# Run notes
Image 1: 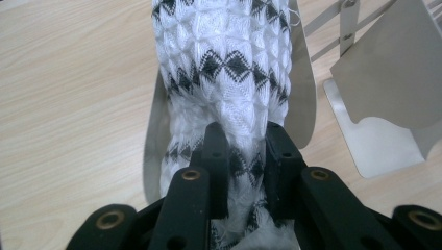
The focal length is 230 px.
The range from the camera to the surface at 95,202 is 27 cm.
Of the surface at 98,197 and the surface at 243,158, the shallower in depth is the surface at 243,158.
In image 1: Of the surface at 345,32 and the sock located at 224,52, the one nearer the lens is the sock located at 224,52.
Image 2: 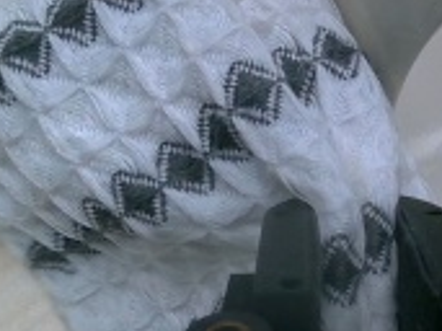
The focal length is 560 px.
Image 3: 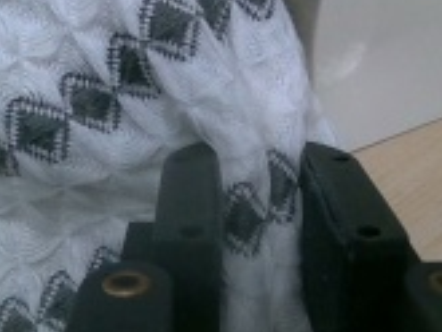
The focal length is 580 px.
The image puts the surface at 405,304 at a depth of 7 cm.
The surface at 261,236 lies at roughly 9 cm from the camera.
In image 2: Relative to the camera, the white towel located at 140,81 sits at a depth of 10 cm.
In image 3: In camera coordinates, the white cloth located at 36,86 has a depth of 9 cm.
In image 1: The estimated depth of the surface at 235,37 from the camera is 9 cm.
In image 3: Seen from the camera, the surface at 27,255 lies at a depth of 9 cm.
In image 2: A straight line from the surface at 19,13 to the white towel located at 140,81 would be 2 cm long.
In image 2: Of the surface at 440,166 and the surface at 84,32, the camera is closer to the surface at 84,32.
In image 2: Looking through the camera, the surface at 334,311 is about 9 cm away.
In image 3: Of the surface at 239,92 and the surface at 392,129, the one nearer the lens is the surface at 239,92.
